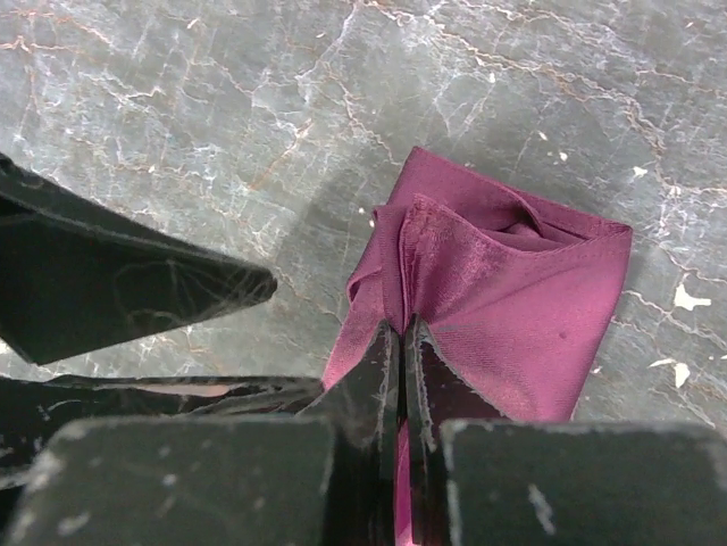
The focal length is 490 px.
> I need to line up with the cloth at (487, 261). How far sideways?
0.9 inches to the right
